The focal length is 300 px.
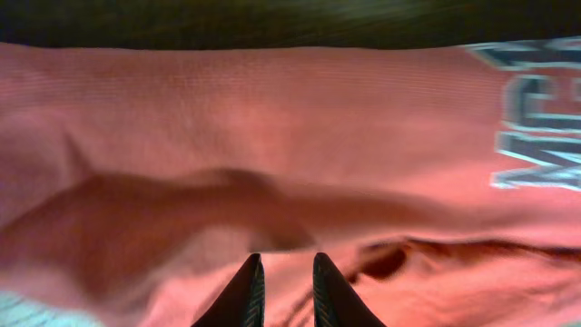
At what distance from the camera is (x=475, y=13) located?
0.301ft

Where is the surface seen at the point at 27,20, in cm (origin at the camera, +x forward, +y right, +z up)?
(7.7, -7.0, 3.8)

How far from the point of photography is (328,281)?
0.240 feet

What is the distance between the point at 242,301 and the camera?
6.5 centimetres

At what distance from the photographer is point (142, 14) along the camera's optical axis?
0.081 metres

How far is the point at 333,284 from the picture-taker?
0.071 meters

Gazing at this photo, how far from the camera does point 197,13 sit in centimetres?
8.2

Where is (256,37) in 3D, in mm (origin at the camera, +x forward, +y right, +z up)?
(87, -11, 37)

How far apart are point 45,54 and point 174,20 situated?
3.7cm

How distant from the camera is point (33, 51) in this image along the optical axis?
0.264ft

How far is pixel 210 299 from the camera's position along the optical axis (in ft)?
0.390

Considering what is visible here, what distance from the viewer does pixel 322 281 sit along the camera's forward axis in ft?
0.245

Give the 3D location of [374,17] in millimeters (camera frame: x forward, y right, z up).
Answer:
(89, 25, 44)
